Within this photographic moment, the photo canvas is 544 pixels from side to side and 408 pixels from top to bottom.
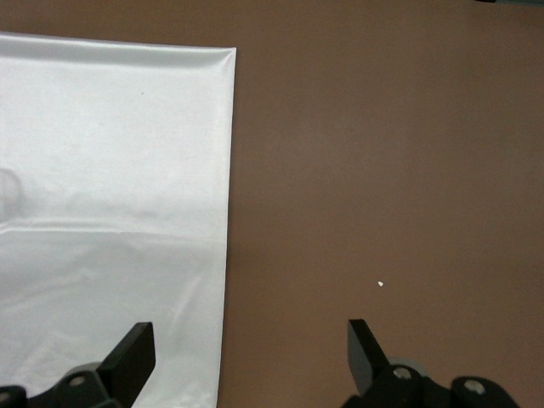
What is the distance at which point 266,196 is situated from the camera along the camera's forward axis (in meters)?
0.596

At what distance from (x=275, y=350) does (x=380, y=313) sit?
212 mm

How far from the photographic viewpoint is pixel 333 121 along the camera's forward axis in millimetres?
587

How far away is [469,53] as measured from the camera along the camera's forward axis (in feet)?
1.916

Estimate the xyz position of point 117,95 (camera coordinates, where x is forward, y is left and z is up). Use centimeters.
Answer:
(56.6, 27.1, 19.0)

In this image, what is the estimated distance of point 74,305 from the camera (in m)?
0.600

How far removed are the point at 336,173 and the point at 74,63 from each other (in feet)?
1.616

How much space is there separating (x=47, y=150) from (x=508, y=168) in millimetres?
836

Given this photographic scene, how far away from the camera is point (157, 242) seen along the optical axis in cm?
59.5

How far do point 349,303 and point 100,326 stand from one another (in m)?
0.468

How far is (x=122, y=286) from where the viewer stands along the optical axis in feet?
1.970

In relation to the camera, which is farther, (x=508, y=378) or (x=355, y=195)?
(x=508, y=378)

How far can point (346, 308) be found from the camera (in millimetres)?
623

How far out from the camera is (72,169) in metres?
0.575

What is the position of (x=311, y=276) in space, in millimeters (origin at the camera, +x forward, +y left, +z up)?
(614, -70, -133)

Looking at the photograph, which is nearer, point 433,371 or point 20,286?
point 20,286

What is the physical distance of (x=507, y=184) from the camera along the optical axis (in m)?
0.611

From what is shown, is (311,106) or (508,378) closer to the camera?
(311,106)

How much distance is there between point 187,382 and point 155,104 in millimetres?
517

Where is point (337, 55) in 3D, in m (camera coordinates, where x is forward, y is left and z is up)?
(0.576, -0.111, 0.264)

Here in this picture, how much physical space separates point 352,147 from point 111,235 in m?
0.462
